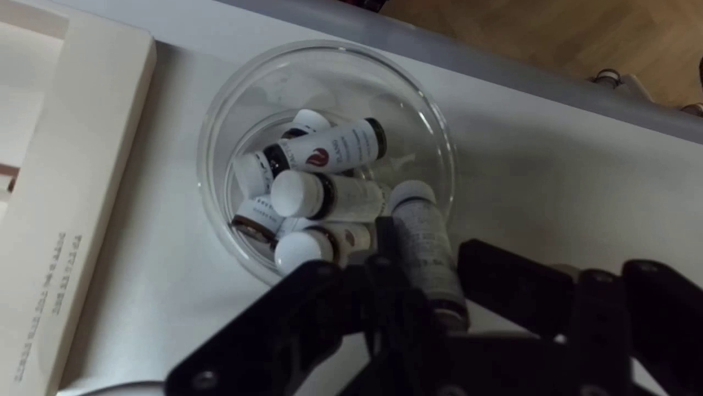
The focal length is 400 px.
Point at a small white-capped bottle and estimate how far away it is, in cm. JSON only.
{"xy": [338, 150], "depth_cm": 20.1}
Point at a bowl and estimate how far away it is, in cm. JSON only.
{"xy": [330, 77], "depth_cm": 25.3}
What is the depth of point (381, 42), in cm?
27.9
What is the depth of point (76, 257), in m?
0.178
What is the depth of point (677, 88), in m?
1.542
